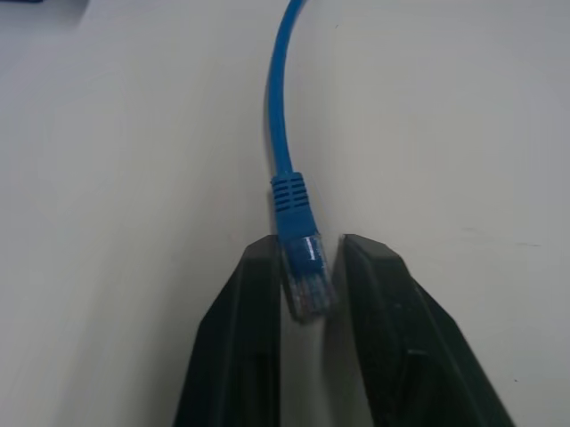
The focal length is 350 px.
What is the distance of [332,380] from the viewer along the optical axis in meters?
0.09

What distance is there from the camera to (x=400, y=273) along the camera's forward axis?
2.87 inches

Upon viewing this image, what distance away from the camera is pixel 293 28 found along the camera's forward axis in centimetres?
13.5

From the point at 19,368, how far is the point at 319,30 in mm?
146

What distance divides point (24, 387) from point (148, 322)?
3.3cm

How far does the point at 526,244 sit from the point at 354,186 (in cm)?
5.4

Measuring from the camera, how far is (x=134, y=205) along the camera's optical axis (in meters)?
0.11

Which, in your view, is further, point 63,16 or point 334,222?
point 63,16

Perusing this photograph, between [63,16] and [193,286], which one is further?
[63,16]

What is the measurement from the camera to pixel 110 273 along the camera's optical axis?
10.1 cm

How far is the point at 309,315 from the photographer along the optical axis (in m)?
0.09

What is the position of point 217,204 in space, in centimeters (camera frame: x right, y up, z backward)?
(-2.1, 0.3, -10.8)

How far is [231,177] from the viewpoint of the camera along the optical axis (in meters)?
0.11

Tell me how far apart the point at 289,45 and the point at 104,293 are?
0.11m

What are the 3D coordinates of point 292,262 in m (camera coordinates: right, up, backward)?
(0.002, -0.012, -0.091)

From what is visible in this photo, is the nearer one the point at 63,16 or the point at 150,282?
the point at 150,282

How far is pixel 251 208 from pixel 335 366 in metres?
0.05

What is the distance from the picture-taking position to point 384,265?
0.247 ft

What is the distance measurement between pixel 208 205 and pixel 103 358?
0.165ft

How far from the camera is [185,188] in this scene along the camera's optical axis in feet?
0.36

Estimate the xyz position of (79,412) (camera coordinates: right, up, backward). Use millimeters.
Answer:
(-51, -50, -87)

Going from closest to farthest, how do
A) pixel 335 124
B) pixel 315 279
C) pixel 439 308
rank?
pixel 439 308 < pixel 315 279 < pixel 335 124

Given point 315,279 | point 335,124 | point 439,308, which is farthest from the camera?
point 335,124
